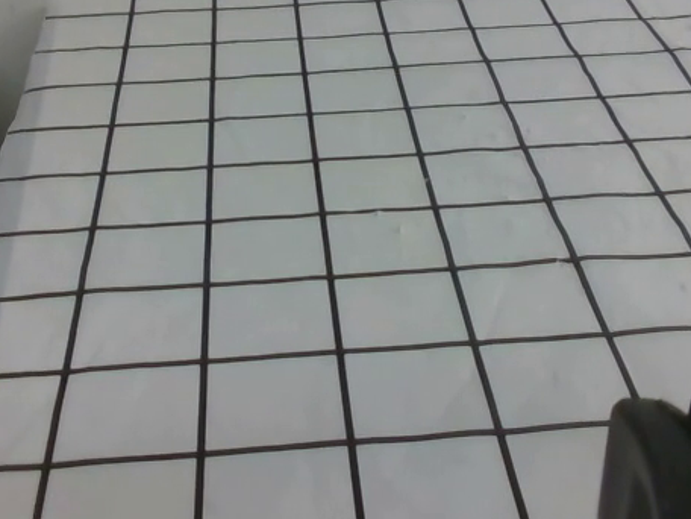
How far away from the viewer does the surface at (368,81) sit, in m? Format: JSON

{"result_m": 0.489}

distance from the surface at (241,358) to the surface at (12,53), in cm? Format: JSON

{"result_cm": 34.6}

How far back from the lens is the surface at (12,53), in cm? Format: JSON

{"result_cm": 58.1}

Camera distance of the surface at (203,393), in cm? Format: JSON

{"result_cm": 32.3}

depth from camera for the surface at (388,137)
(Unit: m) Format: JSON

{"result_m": 0.447}

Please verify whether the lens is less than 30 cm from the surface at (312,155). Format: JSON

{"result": false}

